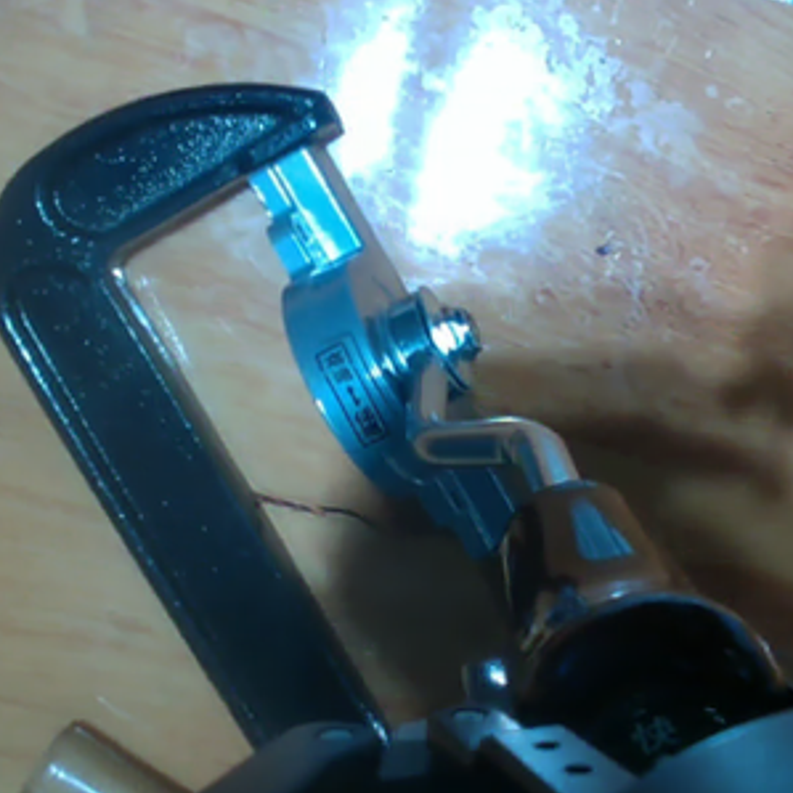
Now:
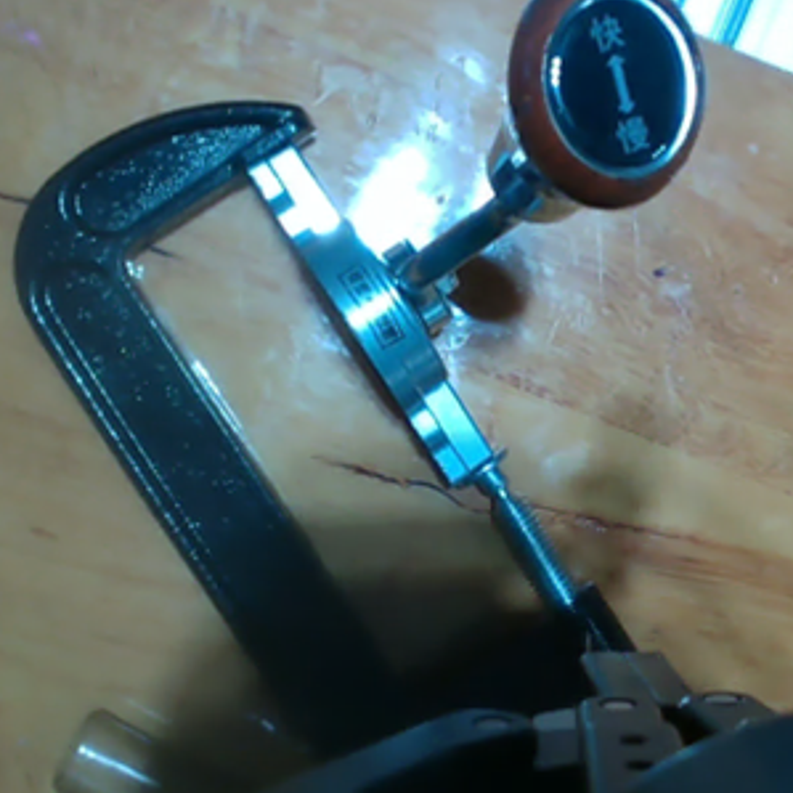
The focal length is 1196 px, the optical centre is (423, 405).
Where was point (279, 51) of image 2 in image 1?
[133, 11]
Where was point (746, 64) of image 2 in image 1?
out of view
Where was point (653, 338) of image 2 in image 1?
[600, 328]
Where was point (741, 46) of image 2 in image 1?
out of view
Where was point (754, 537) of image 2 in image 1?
[729, 553]
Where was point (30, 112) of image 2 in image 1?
out of view
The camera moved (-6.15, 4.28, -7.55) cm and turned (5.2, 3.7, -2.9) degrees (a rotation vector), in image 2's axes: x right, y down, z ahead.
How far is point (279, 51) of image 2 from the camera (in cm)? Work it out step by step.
Match in image 1: (133, 11)
Lens distortion: small
Without the rotation = (133, 11) rotated by (-5.2, -3.7, 2.9) degrees = (76, 107)
Shift in x = 76 - 279 = -203 px
Pixels from centre = 76 - 423 = -347 px
Depth = (focal length × move right - pixels from centre × move ahead) / shift = (1196 × (-6.15) - (-347) × (-7.55)) / (-203) = (-7355.4 - 2619.85) / (-203) = -9975.25 / (-203) = 49.1 cm
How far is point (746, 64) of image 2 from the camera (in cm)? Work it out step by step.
Match in image 1: out of view, so can't triangulate
Depth by eye ≈ 50.4 cm
